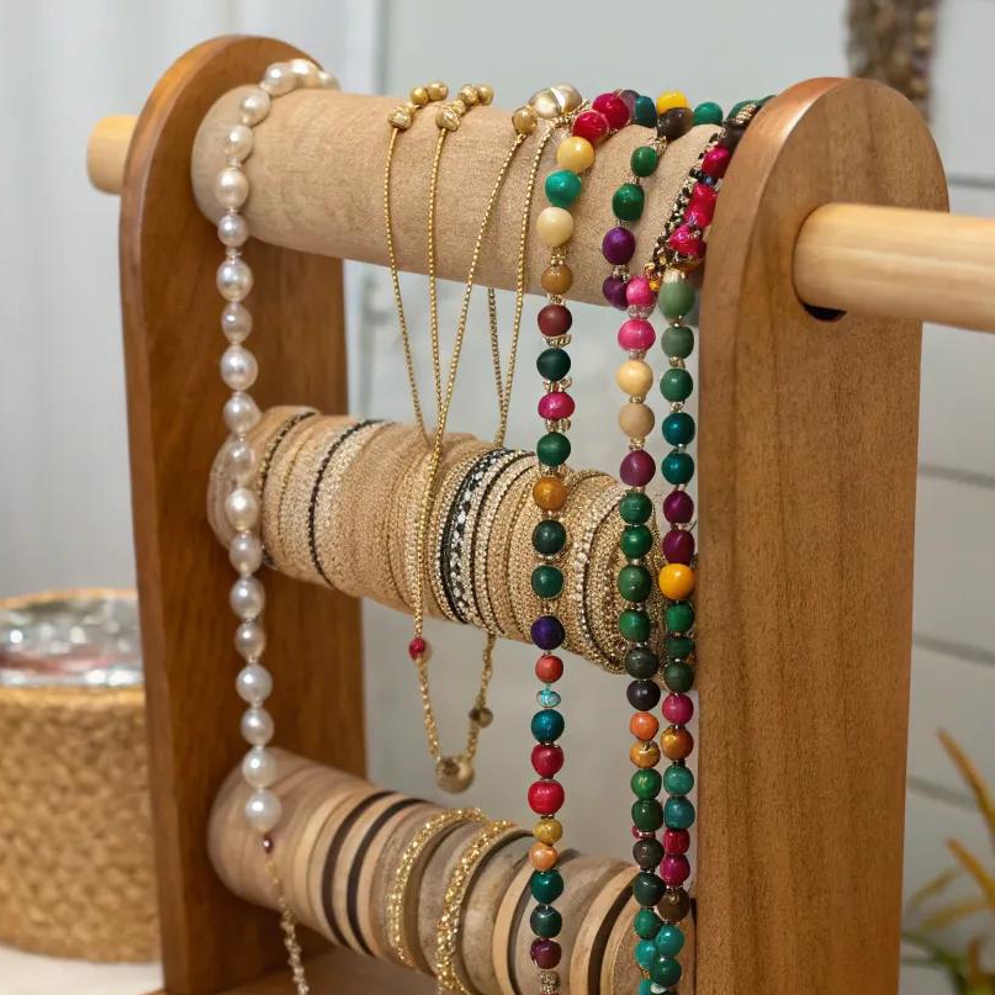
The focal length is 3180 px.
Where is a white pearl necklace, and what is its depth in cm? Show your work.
Pixel: (242, 428)
Edges: (248, 826), (270, 64)
Span in pixels = √((270 - 248)² + (826 - 64)²) = 762 px
Actual span ≈ 22.1 cm
Depth = focal length · actual span / span in pixels = 3180 · 22.1 / 762 = 92.2 cm
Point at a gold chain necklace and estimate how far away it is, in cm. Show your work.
Pixel: (503, 392)
Edges: (446, 789), (469, 85)
Span in pixels = √((469 - 446)² + (789 - 85)²) = 704 px
Actual span ≈ 20.6 cm
Depth = focal length · actual span / span in pixels = 3180 · 20.6 / 704 = 93.1 cm
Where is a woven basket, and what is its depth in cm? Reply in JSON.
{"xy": [40, 806], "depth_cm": 103.7}
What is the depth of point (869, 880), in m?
0.845
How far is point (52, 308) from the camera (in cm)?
135.0
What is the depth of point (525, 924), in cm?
87.4
